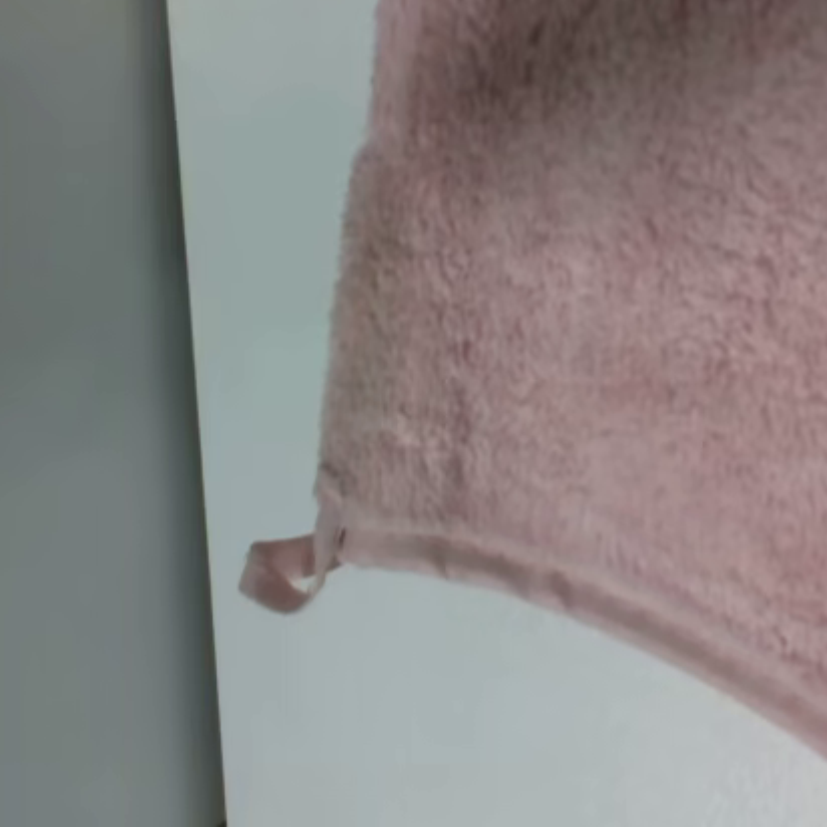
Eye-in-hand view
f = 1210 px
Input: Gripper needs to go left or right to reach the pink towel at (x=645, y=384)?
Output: right
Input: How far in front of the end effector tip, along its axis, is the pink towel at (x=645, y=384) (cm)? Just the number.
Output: 4.4
